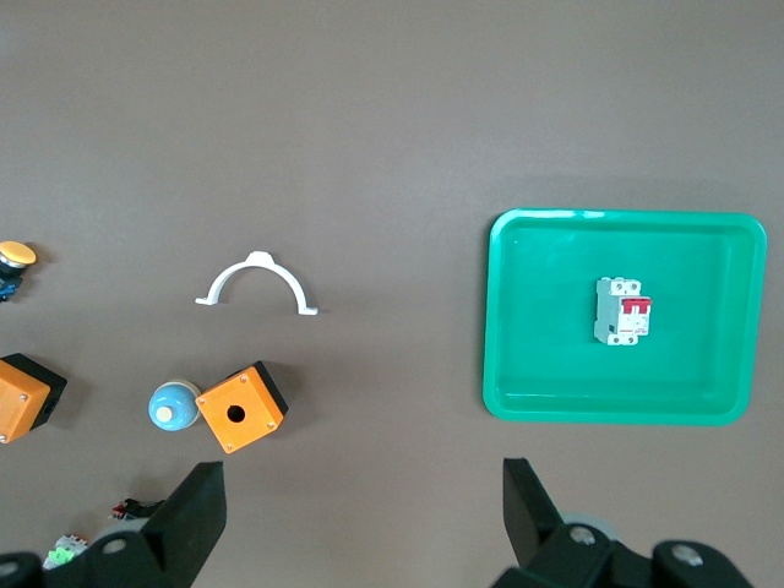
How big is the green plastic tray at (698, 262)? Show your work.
True span: about 33.2 cm
Opposite edges: (487, 313), (758, 320)
Span in the image = sqrt((758 - 487)^2 + (320 - 313)^2) = 271 px
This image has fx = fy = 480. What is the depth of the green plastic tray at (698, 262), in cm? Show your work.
Depth = focal length * true span / span in the image = 480 * 33.2 / 271 = 58.8 cm
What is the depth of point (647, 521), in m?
0.636
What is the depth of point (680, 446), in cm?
62.2
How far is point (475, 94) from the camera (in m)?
0.573
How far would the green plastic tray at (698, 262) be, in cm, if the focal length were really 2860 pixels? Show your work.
Depth = focal length * true span / span in the image = 2860 * 33.2 / 271 = 350.4 cm
